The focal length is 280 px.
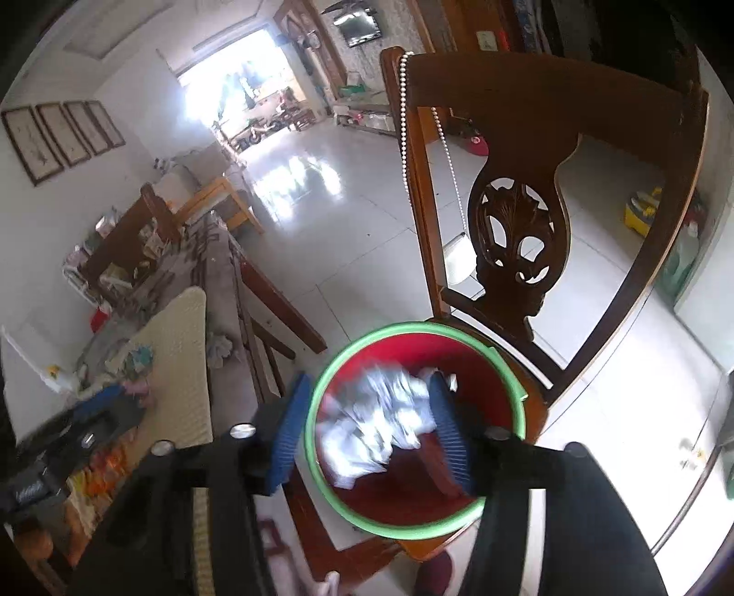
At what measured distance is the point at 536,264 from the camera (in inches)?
13.14

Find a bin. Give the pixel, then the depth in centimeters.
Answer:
(415, 522), 20.4 centimeters

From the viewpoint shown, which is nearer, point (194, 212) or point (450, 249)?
point (450, 249)

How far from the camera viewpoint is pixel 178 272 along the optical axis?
53.9 cm

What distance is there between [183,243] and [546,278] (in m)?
0.825

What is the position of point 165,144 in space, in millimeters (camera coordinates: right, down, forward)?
(-2527, -2062, 2383)

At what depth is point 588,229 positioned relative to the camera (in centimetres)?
107.7

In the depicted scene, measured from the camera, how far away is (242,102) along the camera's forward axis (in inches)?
147.24

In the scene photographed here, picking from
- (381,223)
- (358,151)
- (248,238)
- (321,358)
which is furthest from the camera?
(358,151)

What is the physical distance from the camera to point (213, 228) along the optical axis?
23.94 inches

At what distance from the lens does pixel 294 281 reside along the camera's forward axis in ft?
5.178

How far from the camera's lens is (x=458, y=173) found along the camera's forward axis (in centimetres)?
168.0

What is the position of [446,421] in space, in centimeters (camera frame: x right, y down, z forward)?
(2.7, 3.9, 9.0)

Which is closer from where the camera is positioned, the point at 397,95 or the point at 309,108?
the point at 397,95

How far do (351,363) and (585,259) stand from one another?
1.253 meters

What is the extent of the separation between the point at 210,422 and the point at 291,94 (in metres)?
5.500

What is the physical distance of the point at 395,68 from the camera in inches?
11.25

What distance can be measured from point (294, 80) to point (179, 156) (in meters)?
2.419
